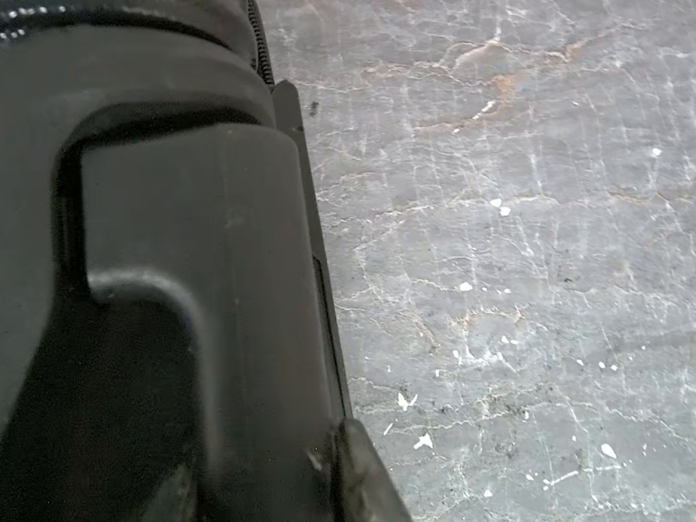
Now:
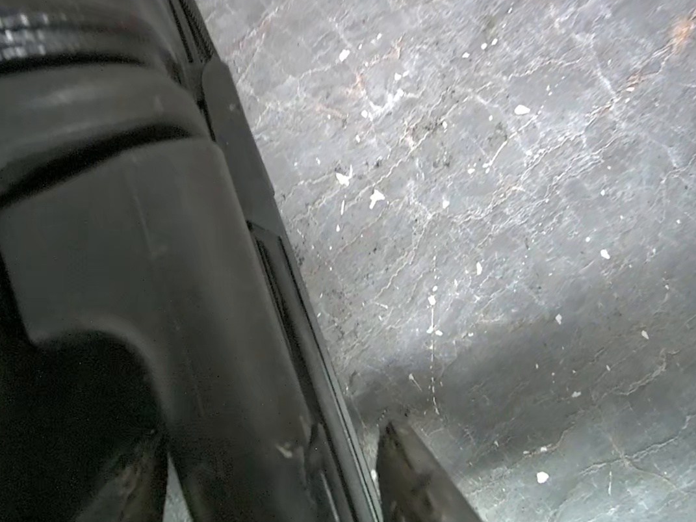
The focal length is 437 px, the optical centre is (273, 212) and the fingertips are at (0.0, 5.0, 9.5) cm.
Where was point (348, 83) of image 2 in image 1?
[455, 315]
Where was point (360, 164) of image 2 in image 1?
[426, 398]
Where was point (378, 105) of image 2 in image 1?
[472, 354]
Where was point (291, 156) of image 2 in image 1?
[366, 348]
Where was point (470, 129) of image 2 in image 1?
[549, 436]
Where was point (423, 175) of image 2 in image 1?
[481, 450]
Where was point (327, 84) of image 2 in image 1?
[436, 303]
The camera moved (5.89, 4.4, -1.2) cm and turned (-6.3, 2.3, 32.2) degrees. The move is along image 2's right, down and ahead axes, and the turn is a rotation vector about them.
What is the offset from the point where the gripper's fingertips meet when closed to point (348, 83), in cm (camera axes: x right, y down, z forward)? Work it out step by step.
Same point in image 1: (455, 315)
Lens distortion: small
Without the rotation = (455, 315) rotated by (6.3, -2.3, -32.2) degrees = (448, 162)
Shift in x = 448 − 348 = 100 px
Pixels from centre = 448 − 273 = 175 px
Depth = (focal length × move right − pixels from centre × move ahead) / shift = (437 × 5.89 − 175 × (-1.2)) / 100 = (2573.93 − (-210)) / 100 = 2783.93 / 100 = 27.8 cm
Right of the camera ≈ 4.8 cm
Down from the camera ≈ -7.7 cm
Offset = (right, down, depth) − fingertips = (4.8, -7.7, 27.8) − (0.0, 5.0, 9.5) = (4.8, -12.7, 18.3) cm
Between the fingers? no
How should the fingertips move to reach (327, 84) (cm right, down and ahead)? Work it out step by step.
Same point in image 1: (436, 303)
Lens distortion: small
Without the rotation = (436, 303) rotated by (6.3, -2.3, -32.2) degrees = (426, 162)
Shift in x = 426 − 327 = 99 px
Pixels from centre = 426 − 273 = 153 px
Depth = (focal length × move right − pixels from centre × move ahead) / shift = (437 × 5.89 − 153 × (-1.2)) / 99 = (2573.93 − (-183.6)) / 99 = 2757.53 / 99 = 27.9 cm
Right of the camera ≈ 3.5 cm
Down from the camera ≈ -7.6 cm
Offset = (right, down, depth) − fingertips = (3.5, -7.6, 27.9) − (0.0, 5.0, 9.5) = (3.5, -12.6, 18.4) cm
Between the fingers? no
